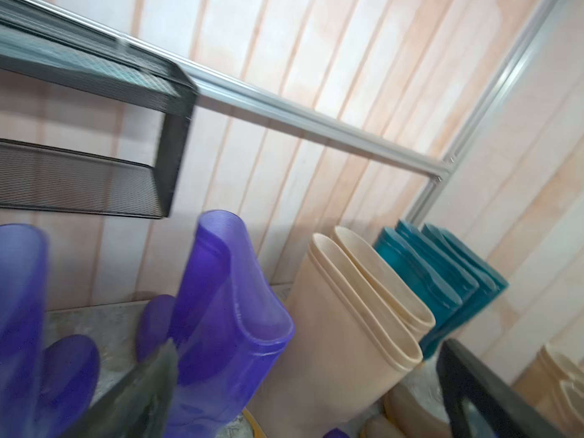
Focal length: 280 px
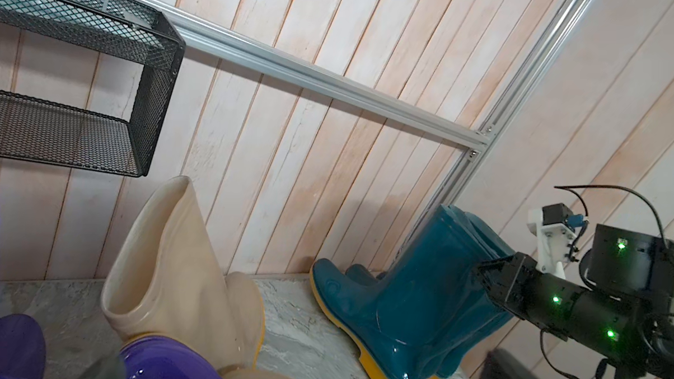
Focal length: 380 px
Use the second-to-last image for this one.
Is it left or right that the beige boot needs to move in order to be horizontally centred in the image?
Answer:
Left.
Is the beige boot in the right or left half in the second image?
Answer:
Left.
